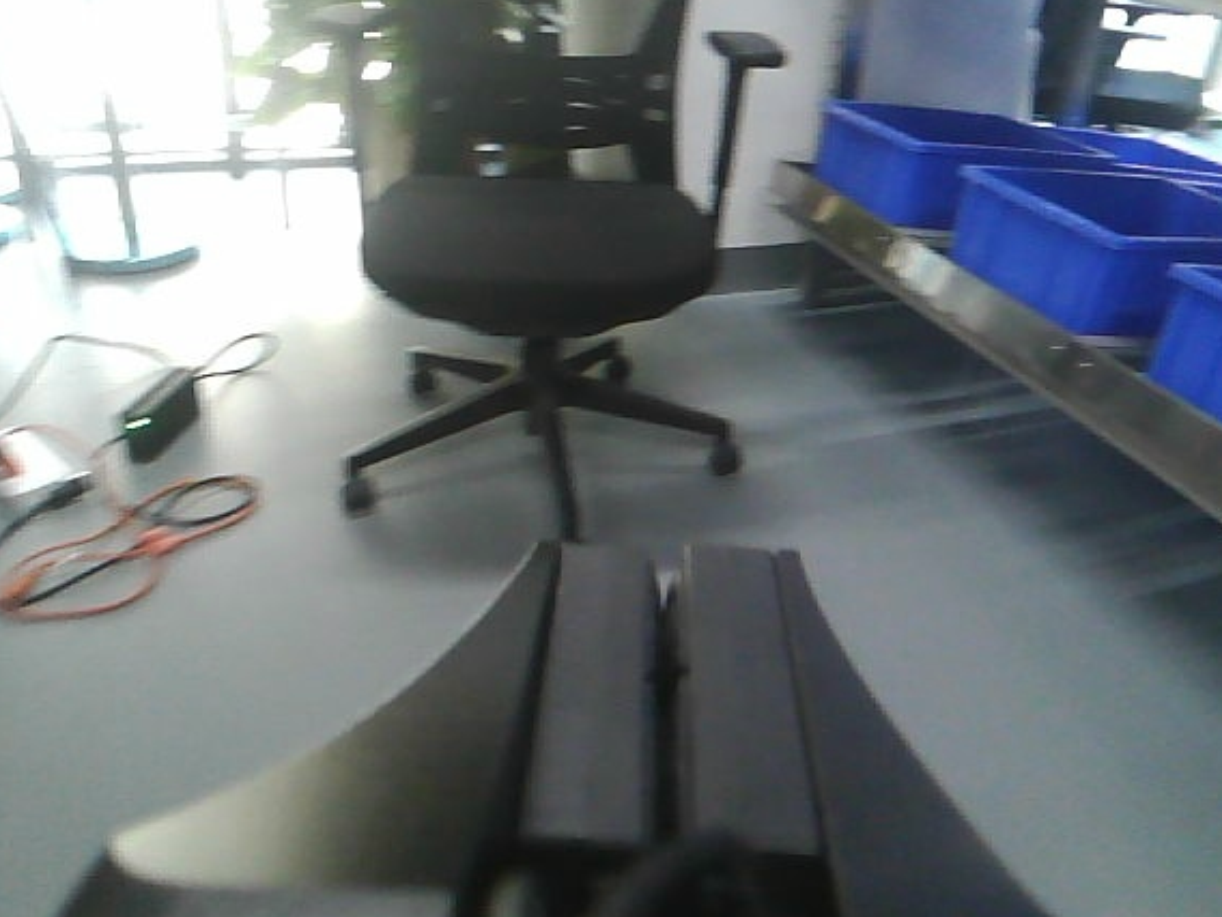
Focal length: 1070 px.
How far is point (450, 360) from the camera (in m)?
1.849
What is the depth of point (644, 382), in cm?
205.1
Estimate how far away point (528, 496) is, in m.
1.669
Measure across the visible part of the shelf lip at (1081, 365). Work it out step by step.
True span ≈ 9.9 cm
Edge pixels: (1055, 403), (1097, 343)
Apparent span = √((1097 - 1055)² + (403 - 343)²) = 73 px
